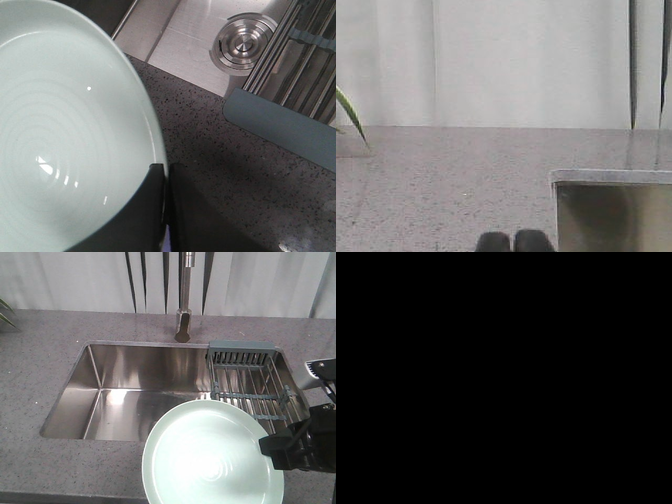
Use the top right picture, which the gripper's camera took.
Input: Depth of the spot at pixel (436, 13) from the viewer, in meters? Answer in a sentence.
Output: The scene depth at the spot at pixel (436, 13) is 0.731 metres.
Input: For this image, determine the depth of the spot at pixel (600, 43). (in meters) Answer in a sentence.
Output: The distance from the camera to the spot at pixel (600, 43) is 0.736 metres.
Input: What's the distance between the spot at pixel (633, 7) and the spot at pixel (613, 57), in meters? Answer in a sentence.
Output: A string stretched from the spot at pixel (633, 7) to the spot at pixel (613, 57) would measure 0.070 metres.
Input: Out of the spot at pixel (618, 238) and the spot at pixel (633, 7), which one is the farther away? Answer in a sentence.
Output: Of the spot at pixel (618, 238) and the spot at pixel (633, 7), the more distant from the viewpoint is the spot at pixel (633, 7).
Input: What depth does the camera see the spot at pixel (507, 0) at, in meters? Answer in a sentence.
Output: As far as I can tell, the spot at pixel (507, 0) is 0.728 metres from the camera.
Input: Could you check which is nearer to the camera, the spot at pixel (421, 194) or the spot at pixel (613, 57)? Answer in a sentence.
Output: Out of the spot at pixel (421, 194) and the spot at pixel (613, 57), closest to the camera is the spot at pixel (421, 194).
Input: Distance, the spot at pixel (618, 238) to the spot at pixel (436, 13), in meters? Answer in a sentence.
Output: The straight-line distance between the spot at pixel (618, 238) and the spot at pixel (436, 13) is 0.374 metres.
